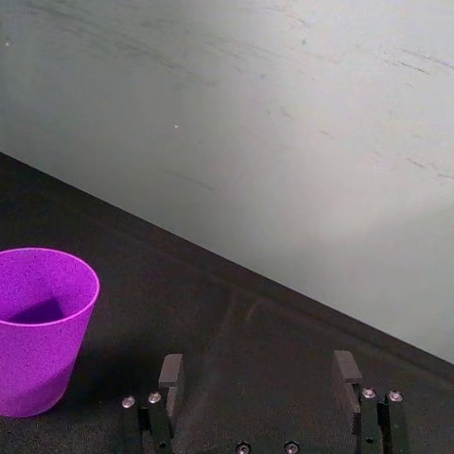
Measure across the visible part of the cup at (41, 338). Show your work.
True span ≈ 9.5 cm
Opposite edges: (22, 249), (55, 402)
Span in pixels = √((55 − 22)² + (402 − 249)²) = 157 px
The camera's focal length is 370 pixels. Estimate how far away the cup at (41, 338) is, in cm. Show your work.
Depth = focal length × true span ÷ span in pixels = 370 × 9.5 ÷ 157 = 22.4 cm
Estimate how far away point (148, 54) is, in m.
0.683
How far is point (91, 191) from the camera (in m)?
0.840
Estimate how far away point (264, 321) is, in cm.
35.6
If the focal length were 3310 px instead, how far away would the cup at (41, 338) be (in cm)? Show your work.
Depth = focal length × true span ÷ span in pixels = 3310 × 9.5 ÷ 157 = 200.3 cm
